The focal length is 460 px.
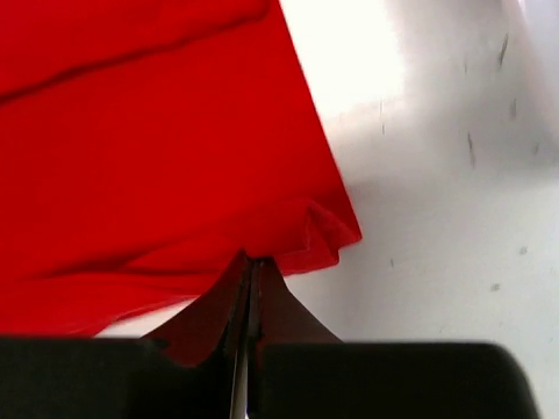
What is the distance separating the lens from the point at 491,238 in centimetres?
21.7

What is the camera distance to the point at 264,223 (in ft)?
0.73

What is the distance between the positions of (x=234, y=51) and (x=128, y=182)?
83 millimetres

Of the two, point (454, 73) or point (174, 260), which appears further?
point (174, 260)

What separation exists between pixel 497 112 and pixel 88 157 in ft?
0.64

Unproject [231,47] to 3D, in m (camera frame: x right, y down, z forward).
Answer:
(-0.022, -0.075, 0.210)

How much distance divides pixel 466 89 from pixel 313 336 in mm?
165

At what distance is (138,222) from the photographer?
232mm

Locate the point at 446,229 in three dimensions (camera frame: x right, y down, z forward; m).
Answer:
(0.080, 0.009, 0.218)

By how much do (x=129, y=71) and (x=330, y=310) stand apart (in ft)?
0.51

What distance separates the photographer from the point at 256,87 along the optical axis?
0.700 ft

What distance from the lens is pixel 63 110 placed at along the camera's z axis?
0.732ft

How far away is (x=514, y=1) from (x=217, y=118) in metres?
0.13

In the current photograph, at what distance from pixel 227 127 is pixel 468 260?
0.13 m

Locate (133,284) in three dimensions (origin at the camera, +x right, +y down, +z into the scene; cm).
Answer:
(-7.6, 3.9, 23.5)

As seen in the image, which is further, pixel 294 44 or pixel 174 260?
pixel 174 260

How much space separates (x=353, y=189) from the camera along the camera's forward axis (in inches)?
8.61

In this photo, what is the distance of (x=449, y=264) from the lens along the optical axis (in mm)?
222

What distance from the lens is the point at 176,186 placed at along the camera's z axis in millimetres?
226

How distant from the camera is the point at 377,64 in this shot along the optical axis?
0.21m
